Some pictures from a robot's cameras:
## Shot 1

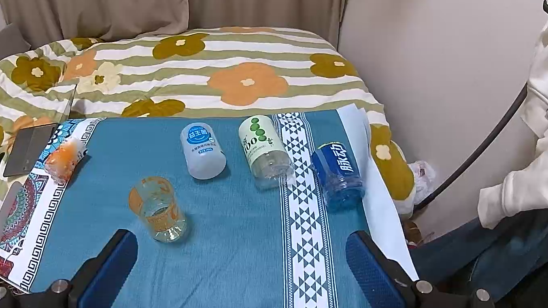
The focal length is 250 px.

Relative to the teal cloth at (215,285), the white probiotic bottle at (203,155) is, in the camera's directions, 0.021 m left, 0.169 m up and 0.070 m forward.
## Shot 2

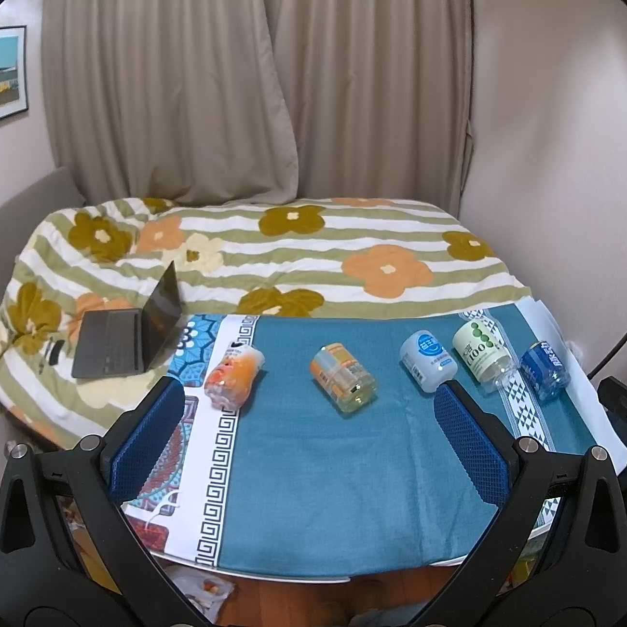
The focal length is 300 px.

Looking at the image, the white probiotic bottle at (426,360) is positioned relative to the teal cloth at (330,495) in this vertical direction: up.
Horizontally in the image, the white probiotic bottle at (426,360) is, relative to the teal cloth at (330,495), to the right.
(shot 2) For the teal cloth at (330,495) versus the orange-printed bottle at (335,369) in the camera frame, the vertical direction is down.
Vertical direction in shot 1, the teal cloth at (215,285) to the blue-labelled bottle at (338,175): up.
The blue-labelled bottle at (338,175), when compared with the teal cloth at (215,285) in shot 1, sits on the right.
